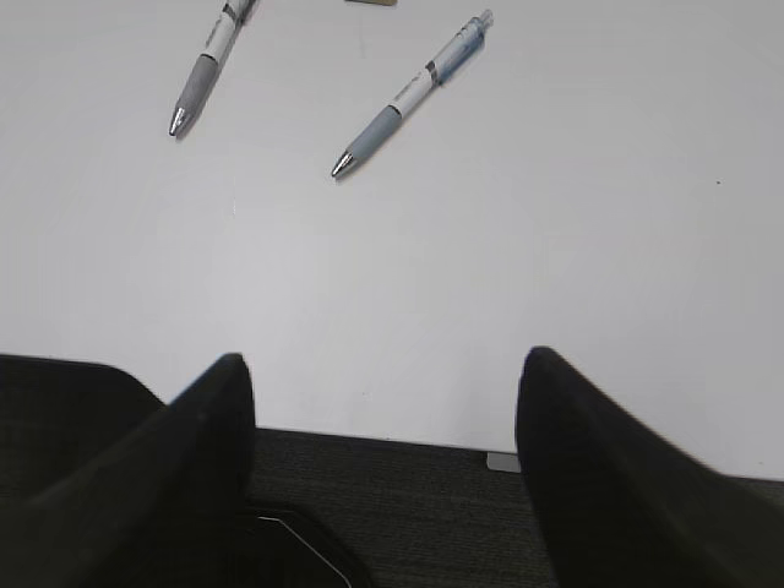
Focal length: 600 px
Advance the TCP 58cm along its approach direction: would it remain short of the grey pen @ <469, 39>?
Nope
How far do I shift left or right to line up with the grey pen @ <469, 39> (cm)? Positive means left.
-5.5
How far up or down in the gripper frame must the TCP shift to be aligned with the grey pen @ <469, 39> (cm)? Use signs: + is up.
+5.0
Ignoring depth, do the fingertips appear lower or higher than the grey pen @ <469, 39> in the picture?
Lower
